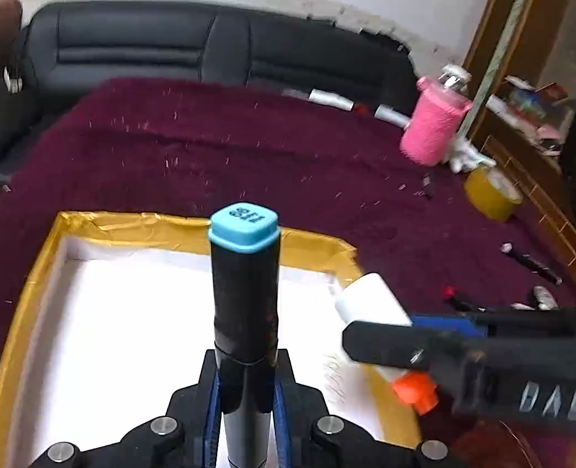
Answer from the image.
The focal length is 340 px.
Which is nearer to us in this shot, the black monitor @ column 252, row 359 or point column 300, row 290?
Not in the image
does point column 232, row 37 exceed 0.61 meters in distance from the camera
Answer yes or no.
Yes
At which pixel can you see the dark red plush tablecloth, and how far away, in meters?
column 226, row 149, 0.40 meters
How far is point column 21, row 456 to the bottle @ column 375, row 303? (in meters) Just the number.
0.20
Give a pixel on a light blue square cap, and its distance along the optical axis in meters.
column 245, row 229, 0.07 meters
